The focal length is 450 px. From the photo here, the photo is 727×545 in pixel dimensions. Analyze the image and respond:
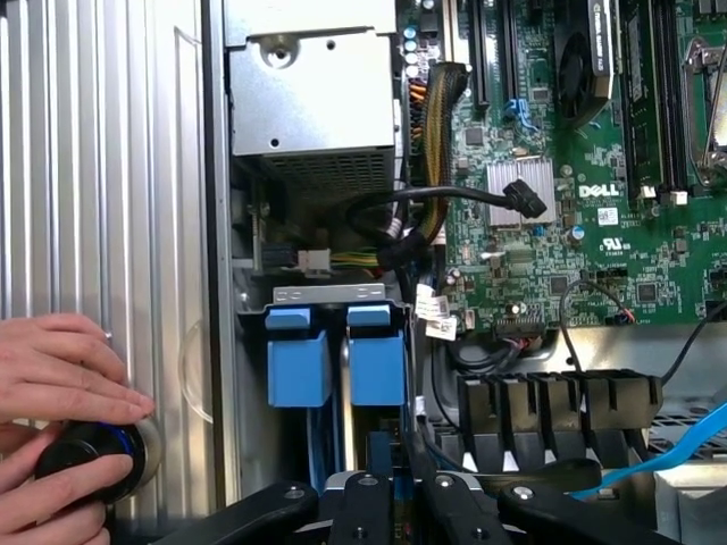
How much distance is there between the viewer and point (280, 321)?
17.3cm

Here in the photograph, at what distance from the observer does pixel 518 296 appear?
12.13 inches

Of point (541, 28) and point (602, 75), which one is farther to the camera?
point (541, 28)

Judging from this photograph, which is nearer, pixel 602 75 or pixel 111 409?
pixel 602 75

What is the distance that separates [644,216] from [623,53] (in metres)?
0.112

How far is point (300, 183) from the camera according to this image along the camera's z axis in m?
0.214

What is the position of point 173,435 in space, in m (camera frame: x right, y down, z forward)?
(-0.146, 0.122, 0.343)

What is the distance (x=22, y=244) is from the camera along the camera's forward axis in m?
0.356

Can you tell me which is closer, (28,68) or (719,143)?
(719,143)

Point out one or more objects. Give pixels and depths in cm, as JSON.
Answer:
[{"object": "disk", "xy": [375, 366], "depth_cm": 17.6}, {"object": "look-alike blue-framed drive", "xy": [298, 363], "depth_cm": 17.7}, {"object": "black knob", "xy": [85, 460], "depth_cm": 28.9}]

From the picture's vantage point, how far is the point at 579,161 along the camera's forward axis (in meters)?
0.309

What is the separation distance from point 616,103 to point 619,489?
24.8 centimetres

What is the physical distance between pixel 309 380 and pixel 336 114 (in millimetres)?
104

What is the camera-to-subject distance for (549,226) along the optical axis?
30.8cm

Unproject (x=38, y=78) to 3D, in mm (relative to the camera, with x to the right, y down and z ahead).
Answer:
(-265, -162, 361)

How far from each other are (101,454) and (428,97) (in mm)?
303

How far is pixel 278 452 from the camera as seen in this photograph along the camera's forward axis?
0.754 feet

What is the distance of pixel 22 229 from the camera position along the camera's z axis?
356 millimetres
